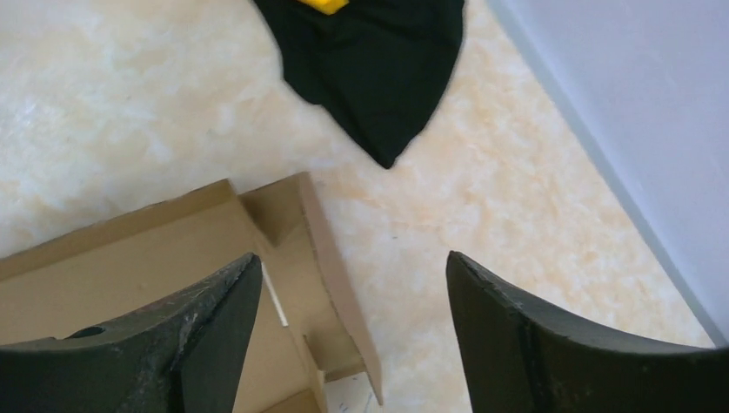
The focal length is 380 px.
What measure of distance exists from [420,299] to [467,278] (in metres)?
0.253

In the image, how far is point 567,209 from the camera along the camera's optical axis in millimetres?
428

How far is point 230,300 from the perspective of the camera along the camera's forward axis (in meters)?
0.112

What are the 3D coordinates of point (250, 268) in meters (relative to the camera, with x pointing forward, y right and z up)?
(0.131, -0.040, -0.022)

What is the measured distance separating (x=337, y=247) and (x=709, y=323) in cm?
53.9

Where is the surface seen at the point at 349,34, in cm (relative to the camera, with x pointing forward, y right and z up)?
(32.9, -1.3, 15.1)

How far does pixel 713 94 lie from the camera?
13.03 inches

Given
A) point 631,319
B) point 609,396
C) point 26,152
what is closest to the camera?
point 609,396

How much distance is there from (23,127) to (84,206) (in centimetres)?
6.8

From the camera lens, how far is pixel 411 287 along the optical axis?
36.3cm

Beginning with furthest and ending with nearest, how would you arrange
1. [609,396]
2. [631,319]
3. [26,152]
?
[631,319] → [26,152] → [609,396]

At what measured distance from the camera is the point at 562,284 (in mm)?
424

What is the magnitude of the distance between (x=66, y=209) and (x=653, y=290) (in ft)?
2.066

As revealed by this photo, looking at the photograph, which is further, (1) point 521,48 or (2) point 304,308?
(1) point 521,48

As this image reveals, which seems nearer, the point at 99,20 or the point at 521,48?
the point at 99,20

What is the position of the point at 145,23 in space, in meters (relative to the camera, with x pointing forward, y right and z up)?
(0.292, -0.172, 0.144)

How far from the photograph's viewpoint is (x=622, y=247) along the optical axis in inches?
17.93

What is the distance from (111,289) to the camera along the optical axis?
0.283 metres

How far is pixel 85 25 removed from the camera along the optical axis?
27.9cm

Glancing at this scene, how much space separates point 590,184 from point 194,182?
426mm

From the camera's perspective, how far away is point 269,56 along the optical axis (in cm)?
32.2

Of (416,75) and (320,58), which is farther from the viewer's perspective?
(416,75)

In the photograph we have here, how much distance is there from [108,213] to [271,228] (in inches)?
4.82
